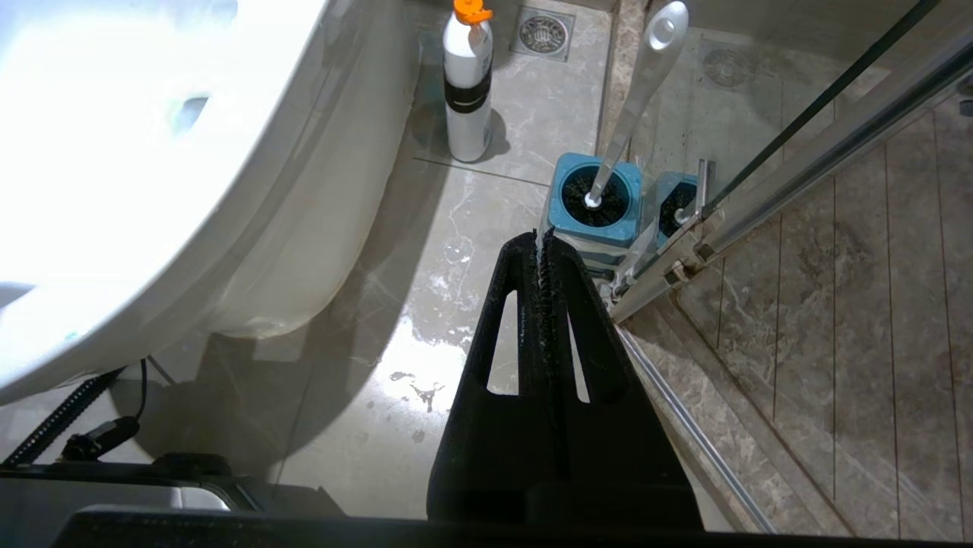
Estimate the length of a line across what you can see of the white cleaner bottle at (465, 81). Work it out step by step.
Physical size: about 5.7 cm
Endpoints: (444, 81), (490, 81)
Size in the image = 490 - 444 = 46 px
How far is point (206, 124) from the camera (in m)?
0.310
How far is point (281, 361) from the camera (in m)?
0.668
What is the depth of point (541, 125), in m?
0.788
